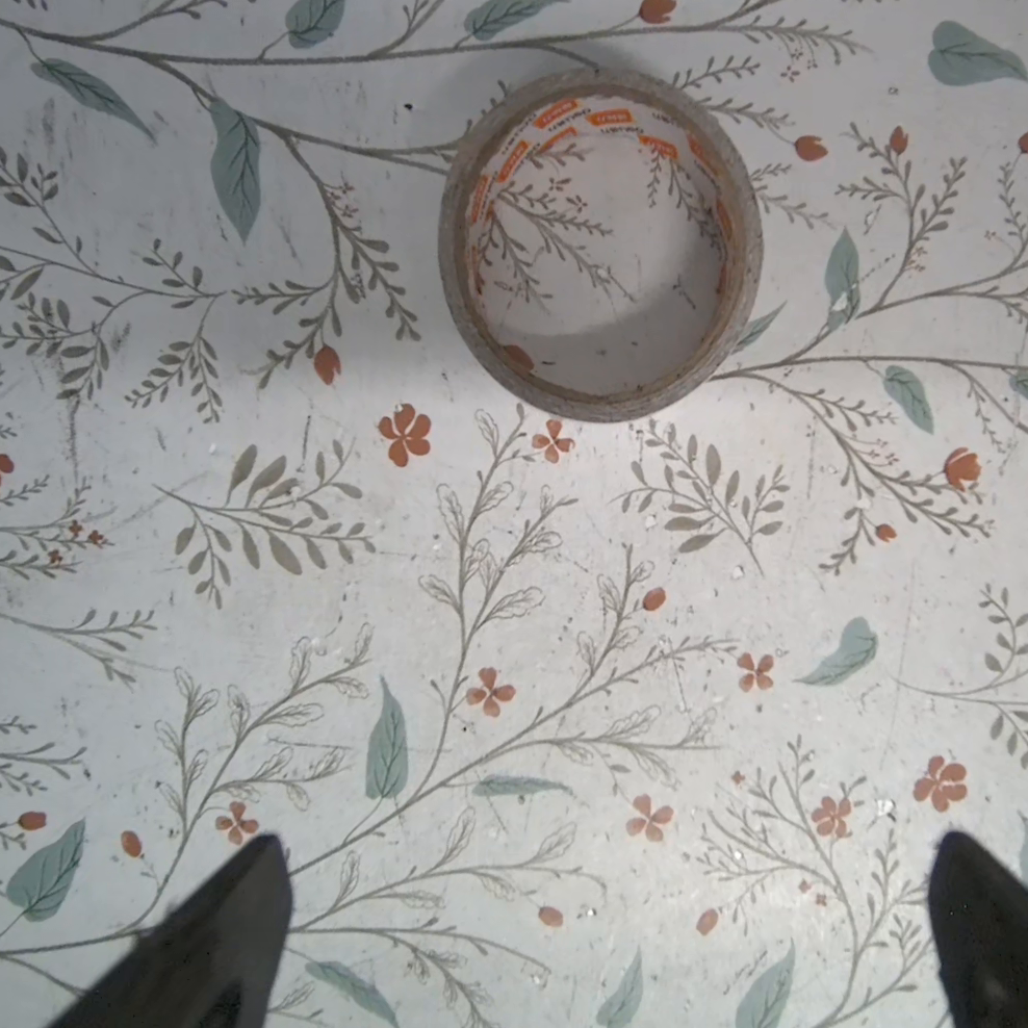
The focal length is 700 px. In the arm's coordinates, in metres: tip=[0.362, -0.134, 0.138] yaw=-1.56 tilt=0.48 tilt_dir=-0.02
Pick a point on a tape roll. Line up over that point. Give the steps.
Tape roll: pixel (599, 243)
Going straight down, the gripper lands at: (595, 657)
Error right in the picture: about 0.002 m
Error up in the picture: about 0.120 m
Picture right, in the arm's axes = (cos(yaw), sin(yaw)) = (cos(-1.56), sin(-1.56)) = (0.011, -1.000)
Picture up, in the arm's axes = (-sin(yaw), cos(yaw)) = (1.000, 0.011)
Move = error right * picture right + error up * picture up = 0.002 * (0.011, -1.000) + 0.120 * (1.000, 0.011) = (0.120, -0.001) m
Goal = tip + move = (0.362, -0.134) + (0.120, -0.001) = (0.482, -0.135) m
Length of the move = sqrt(0.120^2 + (-0.001)^2) = 0.120 m
Lined up already (within 0.02 m)? 0.120 >= 0.02, so no
